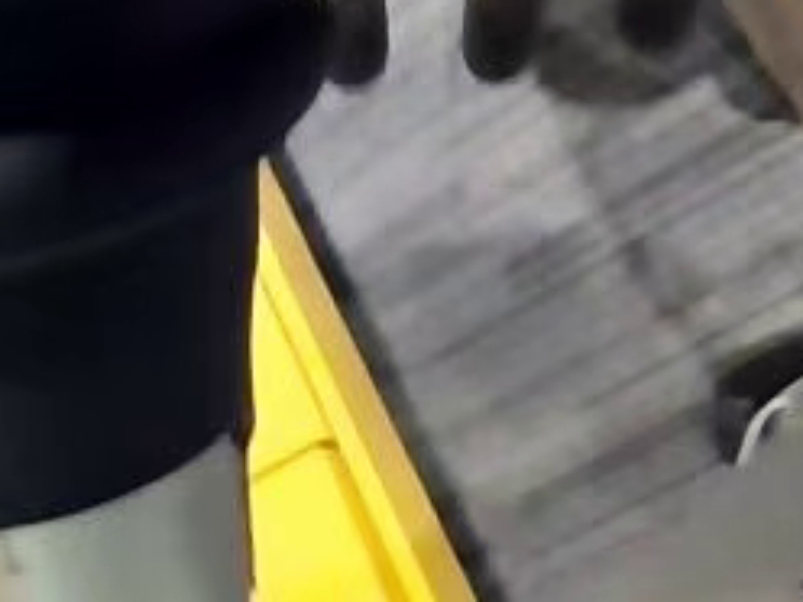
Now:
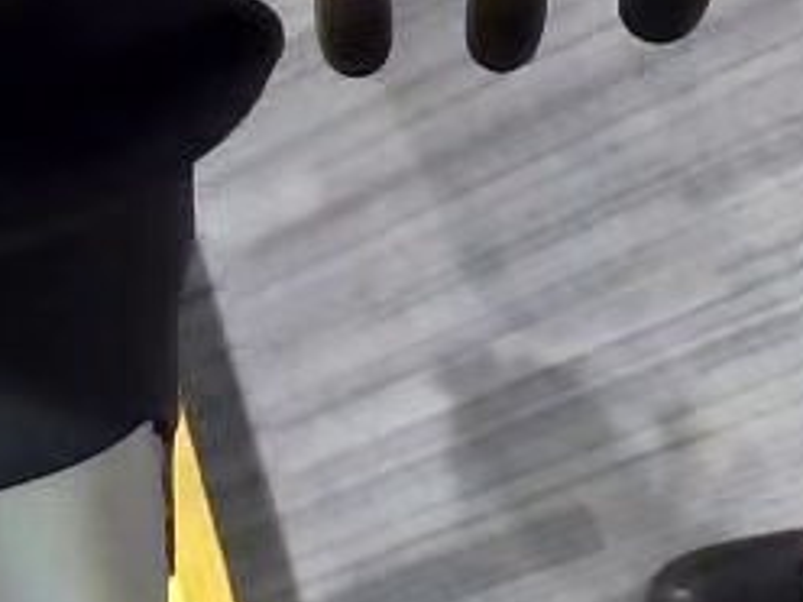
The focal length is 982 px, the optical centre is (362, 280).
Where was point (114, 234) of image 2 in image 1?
on the gripper
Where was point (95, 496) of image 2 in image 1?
on the gripper
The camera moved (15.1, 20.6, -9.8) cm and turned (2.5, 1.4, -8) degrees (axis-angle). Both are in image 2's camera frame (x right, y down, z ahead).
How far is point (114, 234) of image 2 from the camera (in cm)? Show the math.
Match in image 1: it moves with the camera, so can't triangulate
Depth by eye ≈ 6.2 cm
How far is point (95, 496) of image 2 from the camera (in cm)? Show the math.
Match in image 1: it moves with the camera, so can't triangulate
Depth by eye ≈ 7.7 cm
